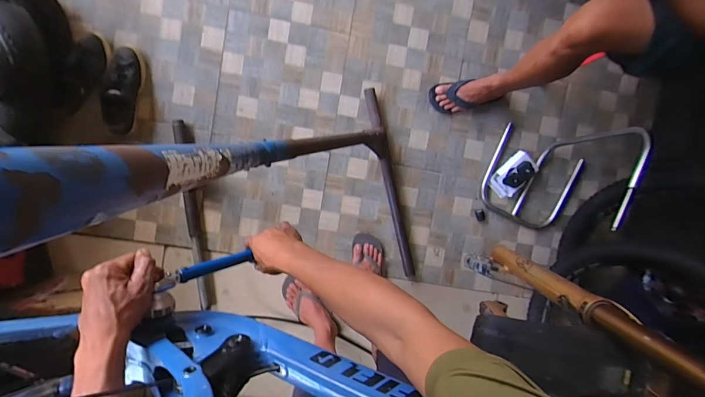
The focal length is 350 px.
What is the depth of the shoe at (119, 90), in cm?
110.6
